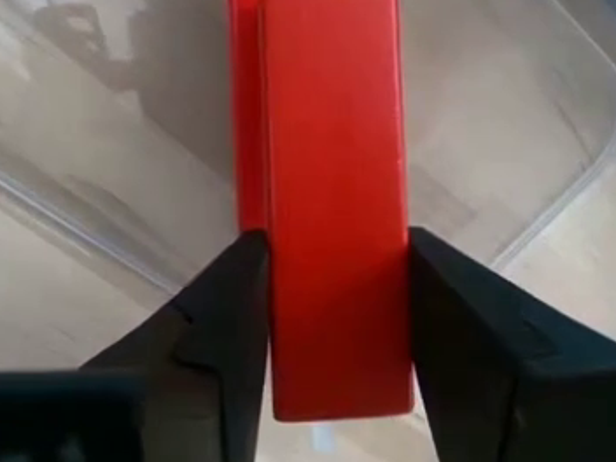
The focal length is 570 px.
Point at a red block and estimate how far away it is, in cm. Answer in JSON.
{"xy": [331, 20], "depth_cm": 9.6}
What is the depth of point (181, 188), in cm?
14.8
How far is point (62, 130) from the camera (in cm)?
14.0
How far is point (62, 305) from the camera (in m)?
0.16
